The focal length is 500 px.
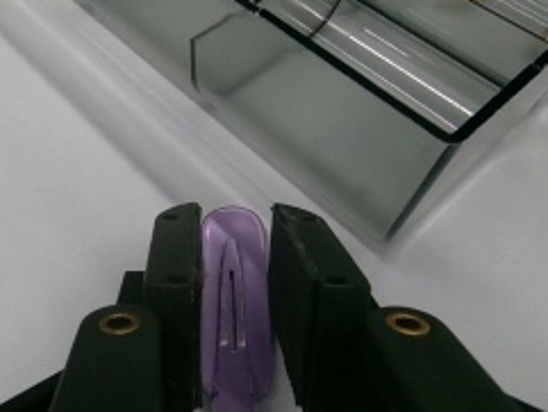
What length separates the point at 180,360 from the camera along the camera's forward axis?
0.073 meters

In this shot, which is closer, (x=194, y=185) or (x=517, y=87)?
(x=517, y=87)

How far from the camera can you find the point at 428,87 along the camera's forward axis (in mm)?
149

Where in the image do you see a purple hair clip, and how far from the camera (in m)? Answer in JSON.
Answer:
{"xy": [233, 322], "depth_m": 0.088}

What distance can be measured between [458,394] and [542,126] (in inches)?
4.47

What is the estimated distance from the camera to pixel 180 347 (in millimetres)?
72

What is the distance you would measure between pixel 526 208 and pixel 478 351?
0.137ft

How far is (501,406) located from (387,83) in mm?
109

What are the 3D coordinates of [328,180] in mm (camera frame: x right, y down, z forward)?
(11, -5, 112)

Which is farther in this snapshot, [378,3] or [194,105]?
[378,3]

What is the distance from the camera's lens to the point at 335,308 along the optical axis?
7.3 cm

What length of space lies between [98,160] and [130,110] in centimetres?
1.9

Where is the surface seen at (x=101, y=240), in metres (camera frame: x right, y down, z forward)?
(-0.041, 0.008, 0.114)

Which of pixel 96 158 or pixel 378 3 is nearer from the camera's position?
pixel 96 158

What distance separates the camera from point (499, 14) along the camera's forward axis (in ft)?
0.560

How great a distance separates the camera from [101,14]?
0.147 metres

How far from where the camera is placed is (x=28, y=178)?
0.120 m

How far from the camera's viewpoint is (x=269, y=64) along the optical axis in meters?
0.100
